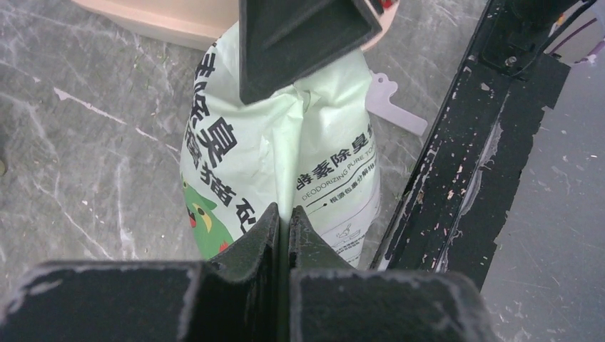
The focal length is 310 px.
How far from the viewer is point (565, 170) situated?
14.63 inches

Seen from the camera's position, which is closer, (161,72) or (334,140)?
(334,140)

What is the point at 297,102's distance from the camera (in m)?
0.149

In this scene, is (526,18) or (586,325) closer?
(586,325)

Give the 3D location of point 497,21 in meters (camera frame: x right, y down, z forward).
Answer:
(0.253, -0.196, 0.393)

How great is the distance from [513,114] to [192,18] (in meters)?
0.386

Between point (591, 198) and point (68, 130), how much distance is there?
63.1cm

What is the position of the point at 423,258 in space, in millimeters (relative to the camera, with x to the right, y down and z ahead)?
(139, 99, 351)

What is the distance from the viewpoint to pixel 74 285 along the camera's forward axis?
33 millimetres

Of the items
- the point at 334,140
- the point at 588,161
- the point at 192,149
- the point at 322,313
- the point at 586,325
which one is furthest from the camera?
the point at 588,161

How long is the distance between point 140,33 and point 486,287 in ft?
1.664

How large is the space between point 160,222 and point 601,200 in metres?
0.524

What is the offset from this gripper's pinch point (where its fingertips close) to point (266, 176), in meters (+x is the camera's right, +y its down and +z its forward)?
(-0.012, -0.016, 0.009)

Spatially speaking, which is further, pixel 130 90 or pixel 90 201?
pixel 130 90

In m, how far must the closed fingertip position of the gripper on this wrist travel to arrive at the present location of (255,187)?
0.026

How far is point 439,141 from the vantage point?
1.229 ft

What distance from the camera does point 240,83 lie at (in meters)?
0.163

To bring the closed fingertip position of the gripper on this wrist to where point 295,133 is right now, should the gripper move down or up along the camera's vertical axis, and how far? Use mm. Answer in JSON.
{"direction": "up", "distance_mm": 35}

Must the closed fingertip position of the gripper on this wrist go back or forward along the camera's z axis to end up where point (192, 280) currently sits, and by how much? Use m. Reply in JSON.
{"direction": "back", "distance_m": 0.116}

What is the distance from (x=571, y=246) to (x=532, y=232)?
0.048 m

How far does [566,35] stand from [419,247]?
0.345 meters

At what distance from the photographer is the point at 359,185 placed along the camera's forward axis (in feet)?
0.657

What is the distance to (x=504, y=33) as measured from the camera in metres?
0.389

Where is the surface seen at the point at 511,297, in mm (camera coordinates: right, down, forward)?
(239, 142, 346)

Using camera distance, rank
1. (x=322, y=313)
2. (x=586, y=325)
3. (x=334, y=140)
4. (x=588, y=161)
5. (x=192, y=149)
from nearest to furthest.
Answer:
1. (x=322, y=313)
2. (x=334, y=140)
3. (x=192, y=149)
4. (x=586, y=325)
5. (x=588, y=161)

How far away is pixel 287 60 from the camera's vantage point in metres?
0.151

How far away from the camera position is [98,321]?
3.0cm
